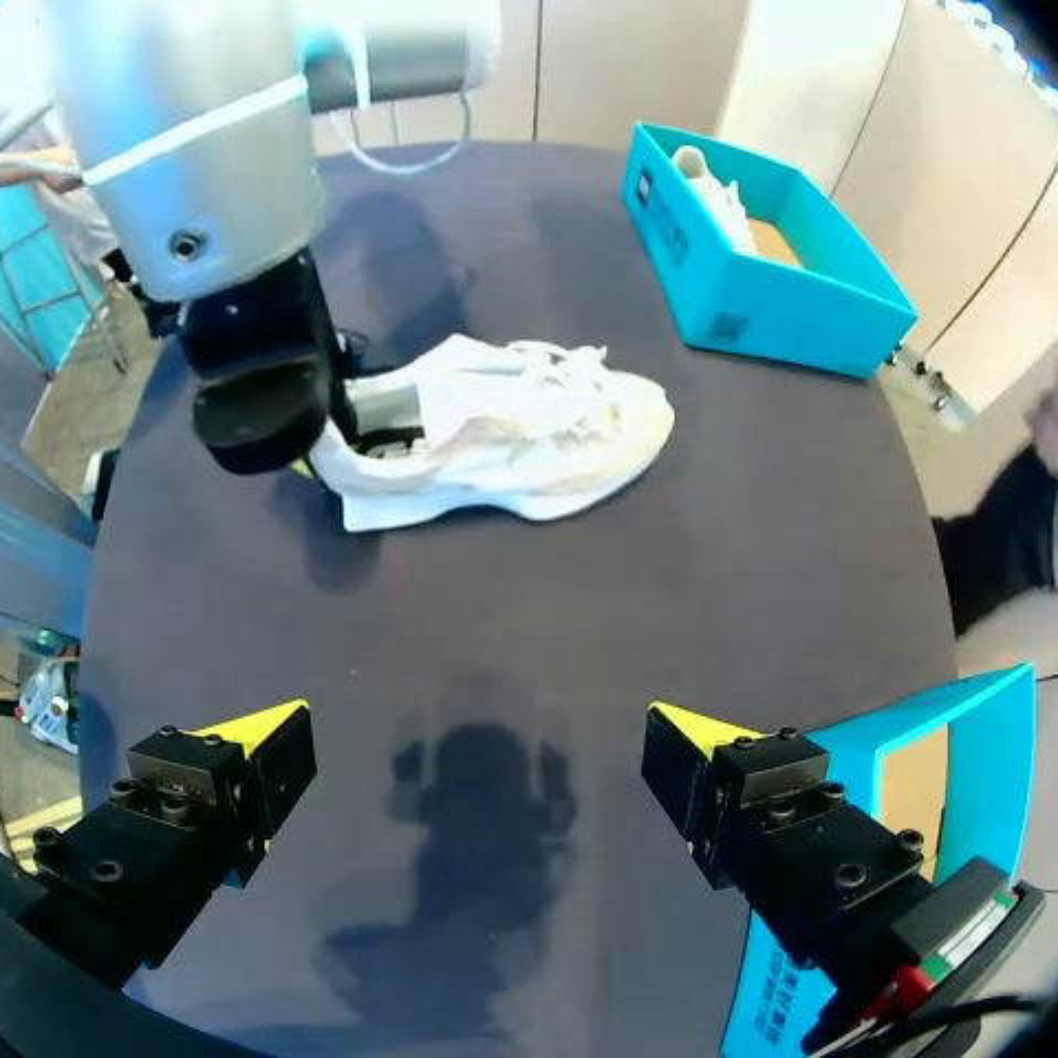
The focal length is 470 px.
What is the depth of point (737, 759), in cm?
6.9
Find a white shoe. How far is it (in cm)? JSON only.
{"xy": [525, 428], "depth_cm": 30.6}
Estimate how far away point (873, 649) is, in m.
0.33
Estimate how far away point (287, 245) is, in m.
0.15
